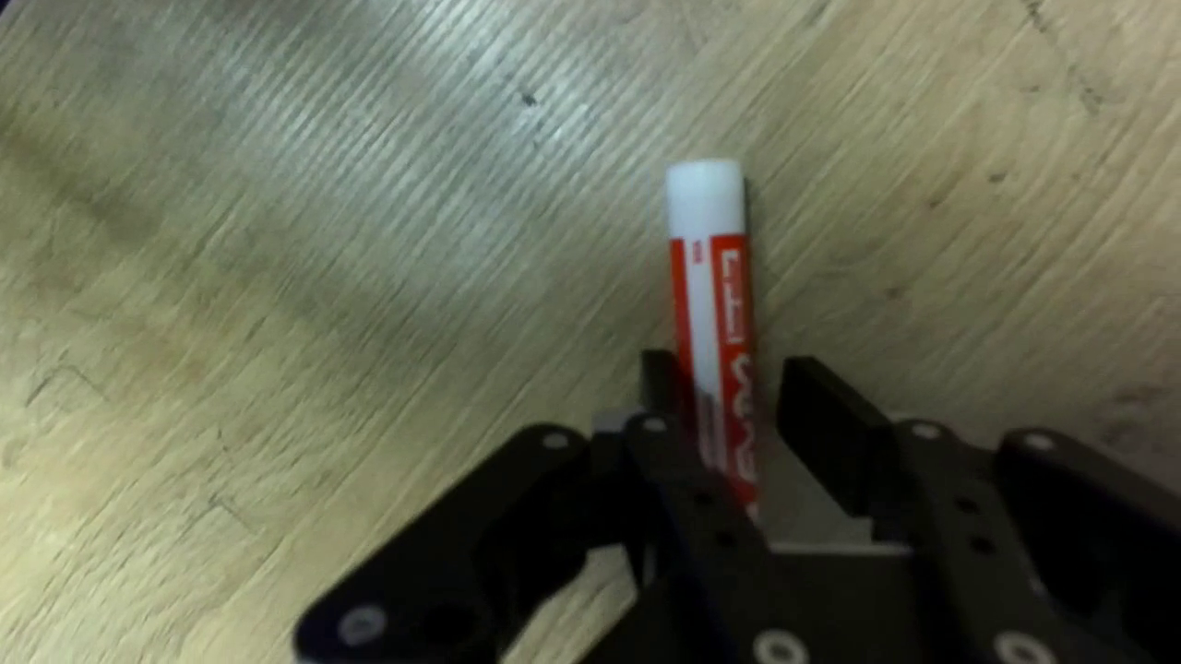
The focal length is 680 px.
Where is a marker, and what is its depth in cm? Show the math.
Location: (708, 277)
Edges: (677, 341), (751, 336)
Size in the image = √((751 − 677)² + (341 − 336)²) = 74 px
Real size ≈ 1.7 cm
Distance from the camera = focal length × real size / size in the image = 680 × 1.7 / 74 = 15.6 cm
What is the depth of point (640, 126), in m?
0.167
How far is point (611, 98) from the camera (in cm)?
16.7
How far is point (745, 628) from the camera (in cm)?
7.4
